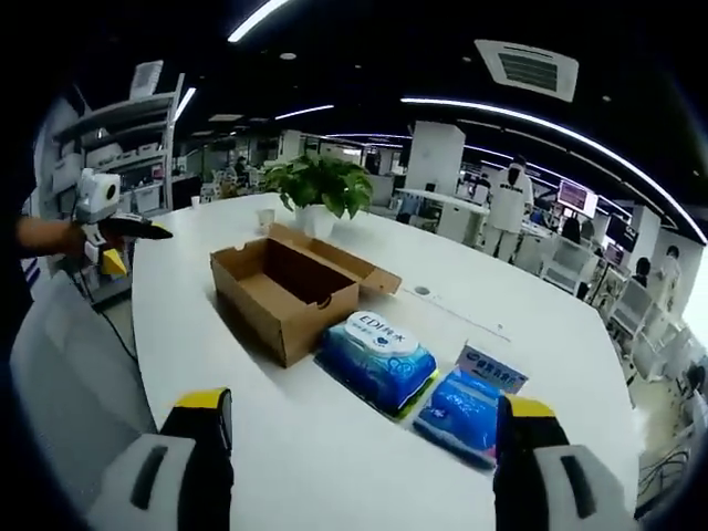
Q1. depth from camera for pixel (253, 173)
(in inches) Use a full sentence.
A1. The depth of pixel (253, 173) is 201.6 inches.

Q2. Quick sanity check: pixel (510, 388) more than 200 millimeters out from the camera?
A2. yep

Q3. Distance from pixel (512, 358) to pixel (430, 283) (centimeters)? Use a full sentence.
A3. A straight line from pixel (430, 283) to pixel (512, 358) would be 30.1 centimeters long.

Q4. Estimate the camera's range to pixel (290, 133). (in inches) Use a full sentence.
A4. The distance between the lens and pixel (290, 133) is 212.7 inches.

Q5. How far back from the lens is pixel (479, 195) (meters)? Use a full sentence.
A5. The estimated depth of pixel (479, 195) from the camera is 4.661 meters.

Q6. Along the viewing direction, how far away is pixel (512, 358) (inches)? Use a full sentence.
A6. The estimated depth of pixel (512, 358) from the camera is 14.8 inches.

